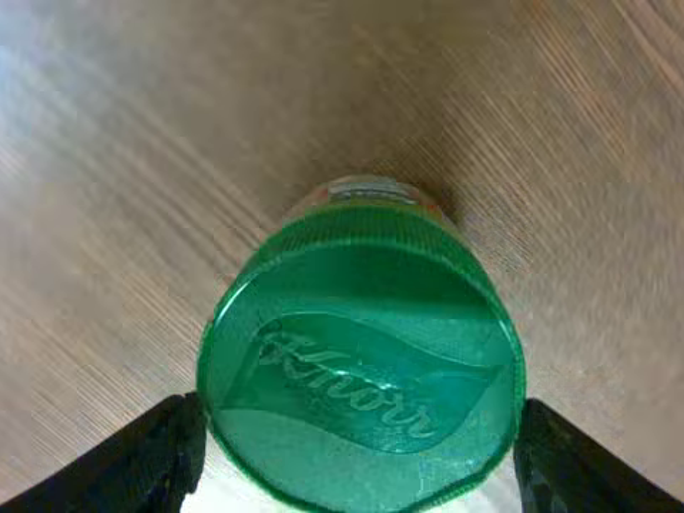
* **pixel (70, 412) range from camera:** 7.8 inches
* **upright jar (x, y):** (362, 378)
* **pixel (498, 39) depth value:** 5.7 inches
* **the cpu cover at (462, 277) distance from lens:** Not found
